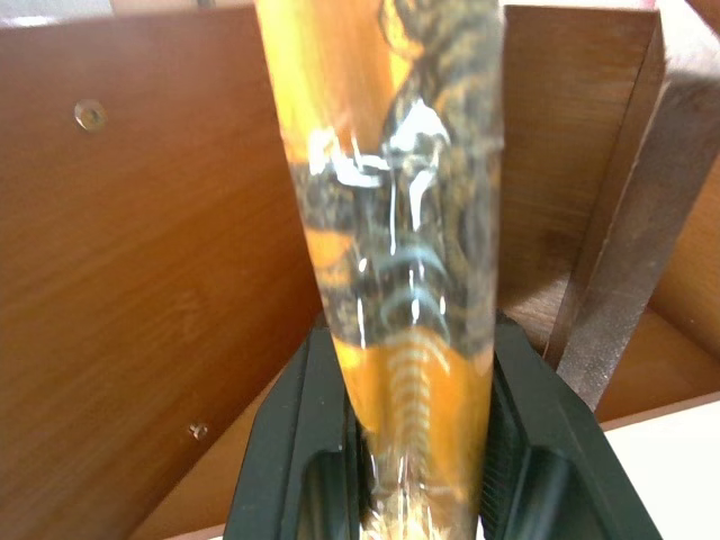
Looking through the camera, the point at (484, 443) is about 6.5 centimetres away.
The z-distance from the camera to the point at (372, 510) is 6.7 centimetres.
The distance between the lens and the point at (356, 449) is 6.2 centimetres.
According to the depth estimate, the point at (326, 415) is 6.2 centimetres from the camera.
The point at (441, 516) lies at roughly 6.6 centimetres from the camera.
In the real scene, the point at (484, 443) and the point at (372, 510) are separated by 2.0 centimetres, point to point.
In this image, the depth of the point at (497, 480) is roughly 6.4 centimetres.
